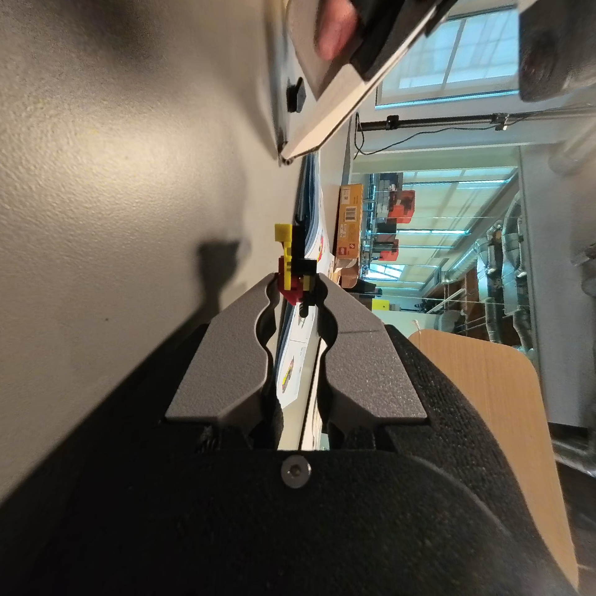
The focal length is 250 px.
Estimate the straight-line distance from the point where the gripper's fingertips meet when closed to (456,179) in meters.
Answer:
4.92

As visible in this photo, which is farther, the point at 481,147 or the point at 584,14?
the point at 481,147

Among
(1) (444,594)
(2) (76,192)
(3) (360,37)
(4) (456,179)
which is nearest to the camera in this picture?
(1) (444,594)

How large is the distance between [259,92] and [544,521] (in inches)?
23.98

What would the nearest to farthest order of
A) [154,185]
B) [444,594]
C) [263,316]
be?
[444,594]
[154,185]
[263,316]

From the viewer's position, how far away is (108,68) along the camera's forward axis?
64 mm

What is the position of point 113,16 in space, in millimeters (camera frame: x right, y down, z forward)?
(-47, -72, 64)

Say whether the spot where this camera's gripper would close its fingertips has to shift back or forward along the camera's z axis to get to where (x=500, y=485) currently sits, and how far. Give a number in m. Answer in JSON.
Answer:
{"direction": "back", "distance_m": 0.102}

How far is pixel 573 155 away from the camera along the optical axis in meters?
2.49

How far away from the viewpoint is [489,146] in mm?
2815

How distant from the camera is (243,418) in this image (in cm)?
6.8

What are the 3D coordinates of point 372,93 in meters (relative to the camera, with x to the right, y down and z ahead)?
(0.861, -2.348, 2.872)

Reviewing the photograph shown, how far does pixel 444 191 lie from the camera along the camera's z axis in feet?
13.87

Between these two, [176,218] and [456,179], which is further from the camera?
[456,179]

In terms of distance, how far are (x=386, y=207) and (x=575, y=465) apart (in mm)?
3295

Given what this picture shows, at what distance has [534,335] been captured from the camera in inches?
95.93

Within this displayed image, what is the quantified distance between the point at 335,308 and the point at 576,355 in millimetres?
3326

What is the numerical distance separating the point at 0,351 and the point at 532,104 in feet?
14.22

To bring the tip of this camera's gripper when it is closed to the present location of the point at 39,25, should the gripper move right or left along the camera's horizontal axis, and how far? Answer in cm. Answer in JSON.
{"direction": "left", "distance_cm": 5.2}

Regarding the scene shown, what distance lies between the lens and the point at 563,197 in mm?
2633

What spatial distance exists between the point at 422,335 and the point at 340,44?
0.43 metres

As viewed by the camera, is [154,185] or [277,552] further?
[154,185]

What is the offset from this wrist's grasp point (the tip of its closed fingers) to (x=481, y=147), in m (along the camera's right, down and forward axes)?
(2.198, -1.783, 2.839)

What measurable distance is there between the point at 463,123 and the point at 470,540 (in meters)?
1.06

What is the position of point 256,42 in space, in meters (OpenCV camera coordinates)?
(-0.023, -0.140, 0.137)

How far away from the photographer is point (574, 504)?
243.8 cm

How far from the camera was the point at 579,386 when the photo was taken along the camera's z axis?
2.18m
